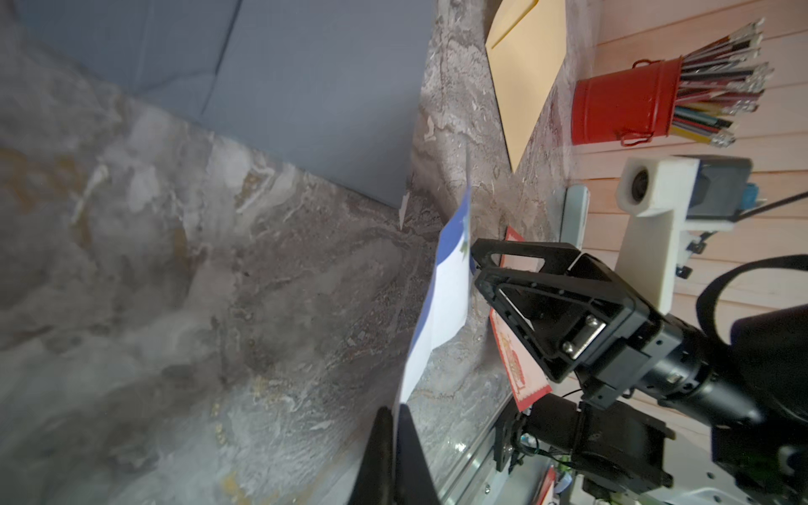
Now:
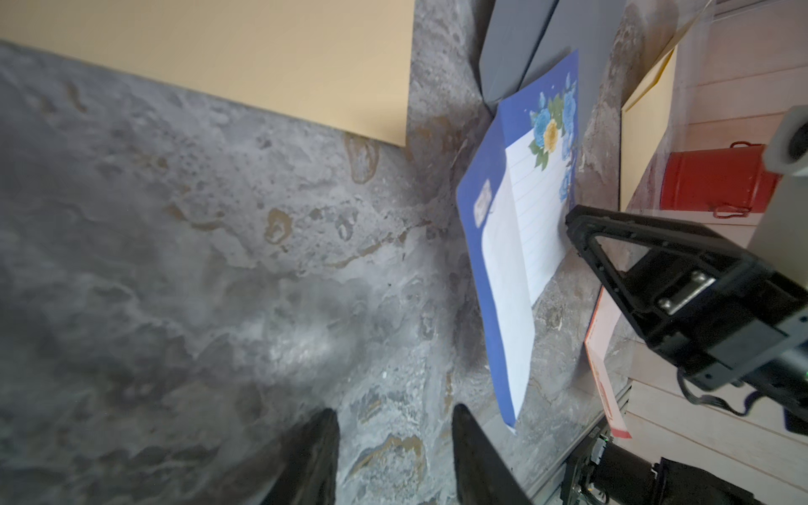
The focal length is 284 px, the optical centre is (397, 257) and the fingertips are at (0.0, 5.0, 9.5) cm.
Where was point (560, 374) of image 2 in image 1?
[460, 363]
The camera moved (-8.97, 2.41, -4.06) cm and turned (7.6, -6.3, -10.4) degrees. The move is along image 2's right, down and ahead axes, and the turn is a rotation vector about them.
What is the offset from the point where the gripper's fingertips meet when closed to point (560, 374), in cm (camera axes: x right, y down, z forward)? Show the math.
Same point in image 1: (460, 363)
Lens distortion: small
Corrected for the turn = (460, 363) rotated by (-7.6, 6.3, 10.4) degrees = (473, 426)
Shift in x = 473 − 560 = -87 px
Pixels from centre = 473 − 397 = 76 px
Depth = (focal length × move right − pixels from centre × move ahead) / shift = (284 × (-8.97) − 76 × (-4.06)) / (-87) = (-2547.48 − (-308.56)) / (-87) = -2238.92 / (-87) = 25.7 cm
Right of the camera ≈ 14.8 cm
Down from the camera ≈ 9.9 cm
Offset = (right, down, depth) − fingertips = (14.8, 9.9, 25.7) − (0.0, 5.0, 9.5) = (14.8, 4.9, 16.2) cm
If I closed now, would that point be between the fingertips? no
